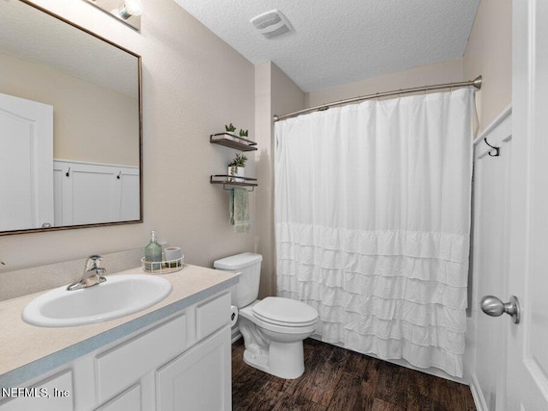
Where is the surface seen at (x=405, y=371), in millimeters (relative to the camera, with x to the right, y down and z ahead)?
(931, 1173, 1911)

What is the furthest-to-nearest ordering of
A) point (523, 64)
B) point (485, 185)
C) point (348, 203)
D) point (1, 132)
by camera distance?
point (348, 203) → point (485, 185) → point (1, 132) → point (523, 64)

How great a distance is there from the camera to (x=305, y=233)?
228cm

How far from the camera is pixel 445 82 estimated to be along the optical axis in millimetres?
2424

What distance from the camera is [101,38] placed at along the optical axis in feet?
4.37

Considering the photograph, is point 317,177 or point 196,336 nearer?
point 196,336

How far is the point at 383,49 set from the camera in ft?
7.24

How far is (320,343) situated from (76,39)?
2548 millimetres

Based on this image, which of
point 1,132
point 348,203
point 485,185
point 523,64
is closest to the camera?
point 523,64

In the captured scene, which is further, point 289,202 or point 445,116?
point 289,202

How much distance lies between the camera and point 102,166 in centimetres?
134

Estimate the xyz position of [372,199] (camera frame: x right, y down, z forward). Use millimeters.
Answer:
(724, -42, 1993)

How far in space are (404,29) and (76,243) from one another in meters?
2.47

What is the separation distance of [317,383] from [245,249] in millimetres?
1124

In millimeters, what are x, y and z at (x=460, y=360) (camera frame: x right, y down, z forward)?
(1203, 1001, 1749)

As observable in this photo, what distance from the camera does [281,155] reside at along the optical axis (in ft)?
7.85

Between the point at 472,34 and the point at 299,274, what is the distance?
7.20 feet

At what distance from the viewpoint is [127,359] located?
857 millimetres

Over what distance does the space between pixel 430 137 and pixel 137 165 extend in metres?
1.85

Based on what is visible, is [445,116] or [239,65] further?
[239,65]

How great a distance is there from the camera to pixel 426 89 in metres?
1.82

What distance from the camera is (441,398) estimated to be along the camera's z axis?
164 cm

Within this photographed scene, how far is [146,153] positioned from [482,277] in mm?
2077
